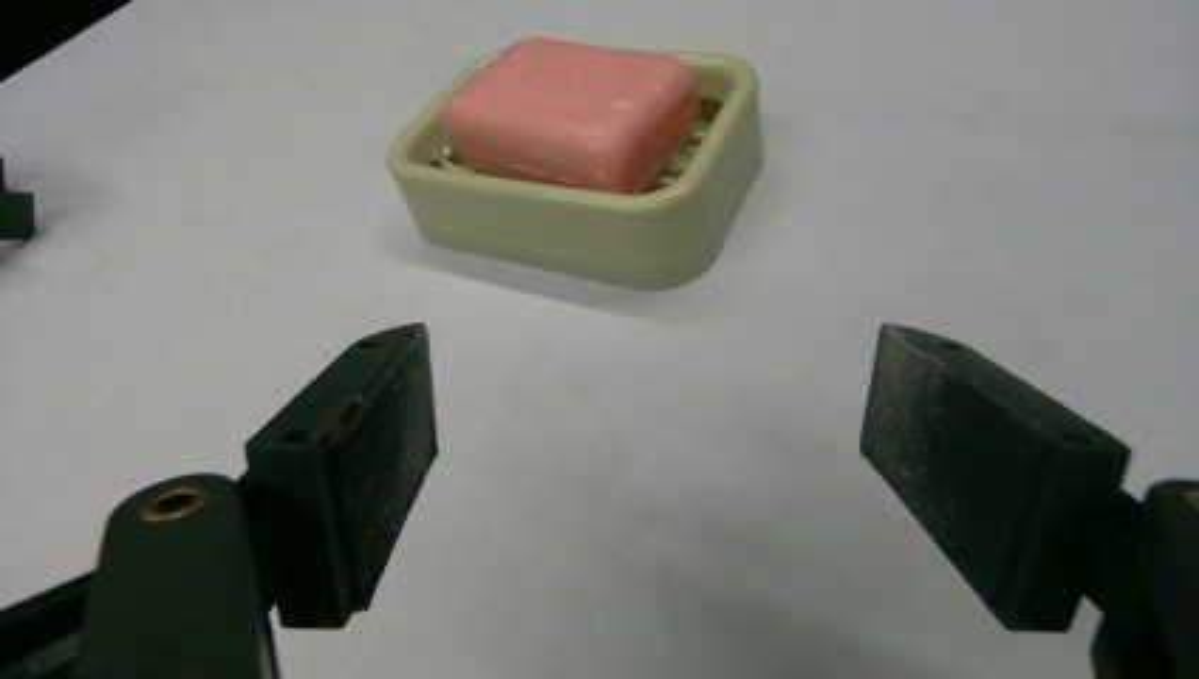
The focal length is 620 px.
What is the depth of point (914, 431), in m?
0.088
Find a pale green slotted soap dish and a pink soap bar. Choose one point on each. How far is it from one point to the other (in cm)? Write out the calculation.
Pale green slotted soap dish: pixel (637, 241), depth ≈ 18.4 cm
Pink soap bar: pixel (572, 114), depth ≈ 19.0 cm
Difference in the image plane ≈ 4.5 cm
Depth difference = 19.0 − 18.4 = 0.6 cm
Total distance = √(difference in the image plane² + depth difference²) = √(4.5² + 0.6²) = 4.5 cm
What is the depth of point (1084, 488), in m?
0.065
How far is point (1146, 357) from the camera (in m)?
0.152
